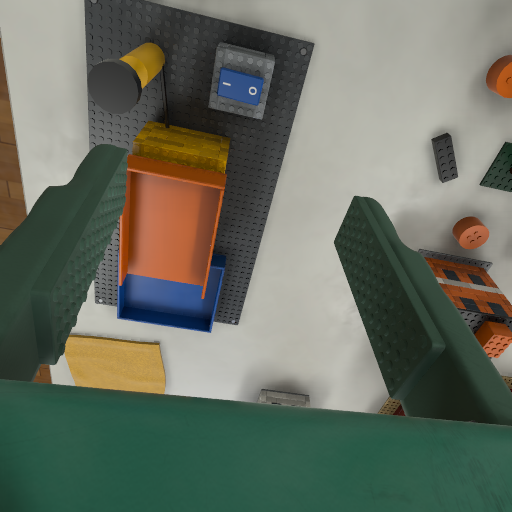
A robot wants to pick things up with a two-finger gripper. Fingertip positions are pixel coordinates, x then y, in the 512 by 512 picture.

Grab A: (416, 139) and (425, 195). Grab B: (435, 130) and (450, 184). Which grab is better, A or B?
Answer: B

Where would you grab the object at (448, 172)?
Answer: [[424, 165], [463, 150]]

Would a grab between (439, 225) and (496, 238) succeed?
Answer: Yes

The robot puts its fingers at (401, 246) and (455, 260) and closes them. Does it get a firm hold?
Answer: No

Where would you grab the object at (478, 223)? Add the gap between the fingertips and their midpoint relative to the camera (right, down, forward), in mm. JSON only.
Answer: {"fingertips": [[442, 225], [495, 236]], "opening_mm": 66, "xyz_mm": [241, -28, 441]}

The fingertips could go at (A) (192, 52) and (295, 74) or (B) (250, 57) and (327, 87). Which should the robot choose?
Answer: A

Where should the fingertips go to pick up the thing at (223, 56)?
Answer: [[201, 70], [280, 89]]

